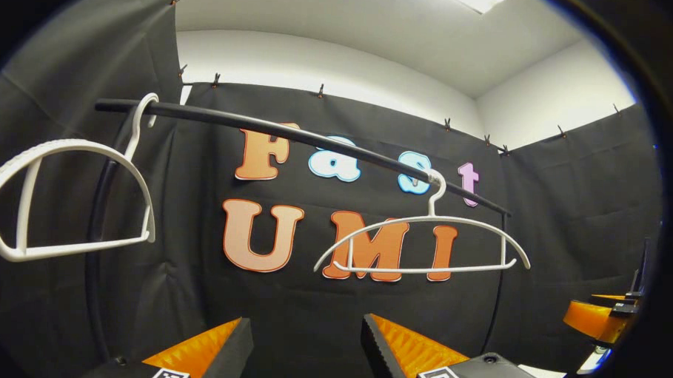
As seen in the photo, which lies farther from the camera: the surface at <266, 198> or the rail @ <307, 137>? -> surface at <266, 198>
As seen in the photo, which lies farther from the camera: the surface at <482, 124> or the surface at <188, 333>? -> surface at <482, 124>
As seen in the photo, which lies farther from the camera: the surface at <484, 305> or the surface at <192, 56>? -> surface at <192, 56>
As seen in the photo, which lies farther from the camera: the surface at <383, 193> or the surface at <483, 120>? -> surface at <483, 120>
